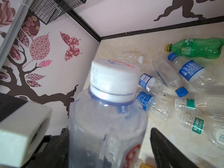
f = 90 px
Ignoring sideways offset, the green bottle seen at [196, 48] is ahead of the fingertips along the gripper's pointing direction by 0.26 meters.
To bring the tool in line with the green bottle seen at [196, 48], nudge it right.
